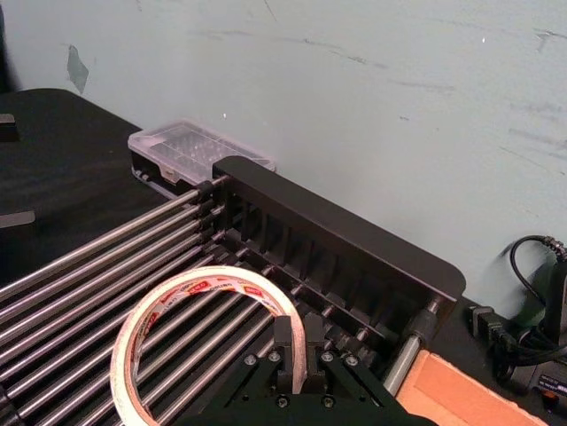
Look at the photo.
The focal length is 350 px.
What's the camera's distance to pixel <31, 59>?
Answer:
Maybe 680 millimetres.
Pixel <327, 67> and pixel <368, 383>: which is further from the camera?
Answer:
Pixel <327, 67> is the farther one.
Which object lies further away from the lens, pixel <167, 256> or pixel <221, 82>?
Answer:
That's pixel <221, 82>.
Is pixel <91, 136> in front of pixel <387, 266>, as seen from the camera? Answer yes or no.
Answer:
no
If you measured straight from pixel <327, 67> to pixel <31, 59> with a ruler, what would you get?
Answer:
approx 675 millimetres
